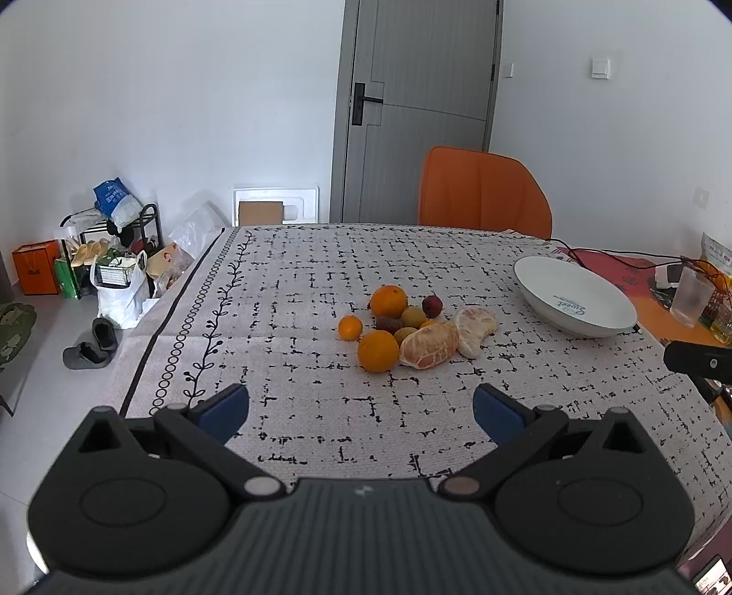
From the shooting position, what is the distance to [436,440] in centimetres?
24.6

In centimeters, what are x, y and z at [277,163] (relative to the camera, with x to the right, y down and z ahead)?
(-45.8, -75.3, 165.6)

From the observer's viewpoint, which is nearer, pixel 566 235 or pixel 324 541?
pixel 324 541

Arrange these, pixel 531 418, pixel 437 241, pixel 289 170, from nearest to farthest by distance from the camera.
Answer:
pixel 531 418 < pixel 437 241 < pixel 289 170

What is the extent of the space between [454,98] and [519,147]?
46.5 cm

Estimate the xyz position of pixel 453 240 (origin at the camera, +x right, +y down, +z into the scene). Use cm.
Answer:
(16.8, -12.3, 61.8)

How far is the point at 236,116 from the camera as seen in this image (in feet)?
4.867

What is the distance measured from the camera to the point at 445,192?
86.9cm

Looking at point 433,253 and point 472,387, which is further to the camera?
point 433,253

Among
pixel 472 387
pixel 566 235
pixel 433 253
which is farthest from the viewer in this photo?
pixel 566 235

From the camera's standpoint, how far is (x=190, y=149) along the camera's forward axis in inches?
59.86

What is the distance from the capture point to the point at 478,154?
3.100ft

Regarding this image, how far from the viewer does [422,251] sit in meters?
0.555

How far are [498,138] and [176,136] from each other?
176.7 cm

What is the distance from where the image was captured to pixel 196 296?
1.284 ft

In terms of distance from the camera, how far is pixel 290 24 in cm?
125.3

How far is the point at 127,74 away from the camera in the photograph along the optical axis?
1.186 metres

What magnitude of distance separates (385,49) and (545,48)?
0.810 m

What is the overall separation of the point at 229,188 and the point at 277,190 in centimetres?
26.7

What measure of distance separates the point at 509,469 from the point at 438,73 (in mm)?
1961

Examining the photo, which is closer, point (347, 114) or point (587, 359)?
point (587, 359)

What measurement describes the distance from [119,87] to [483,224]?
1.965m

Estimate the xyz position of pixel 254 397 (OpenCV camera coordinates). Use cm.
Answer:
(-9.0, 7.6, 26.6)
